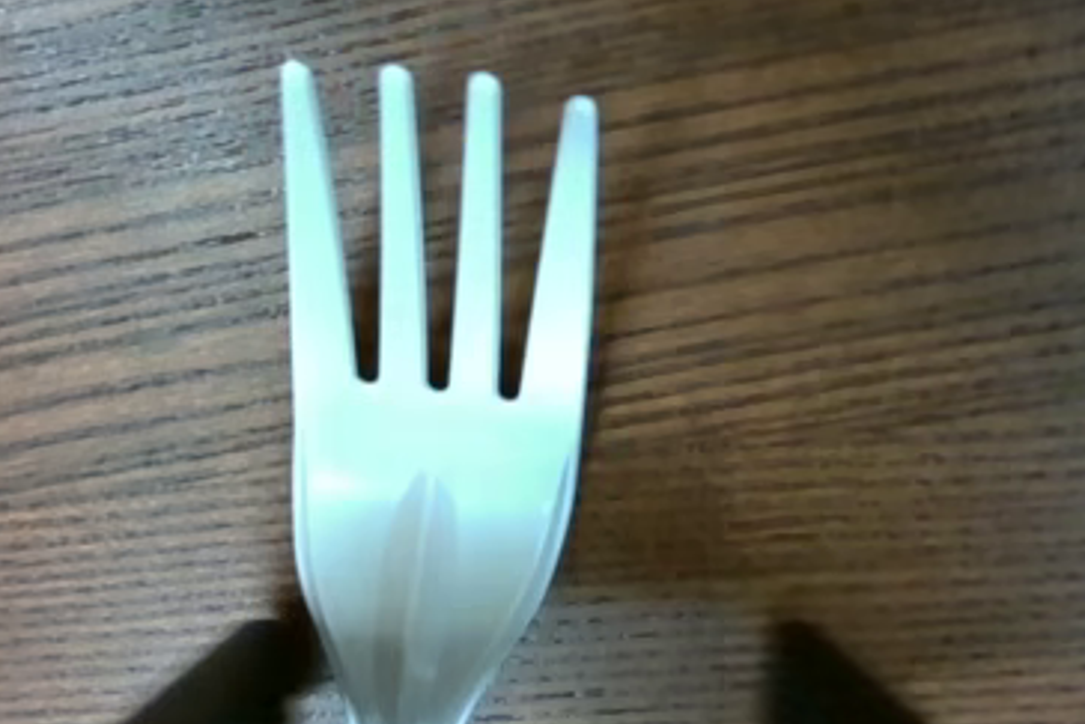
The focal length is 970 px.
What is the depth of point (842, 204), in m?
0.087
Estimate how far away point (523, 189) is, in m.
0.087
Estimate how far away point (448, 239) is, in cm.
8.8
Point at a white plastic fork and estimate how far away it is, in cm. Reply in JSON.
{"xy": [436, 469], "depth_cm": 8.9}
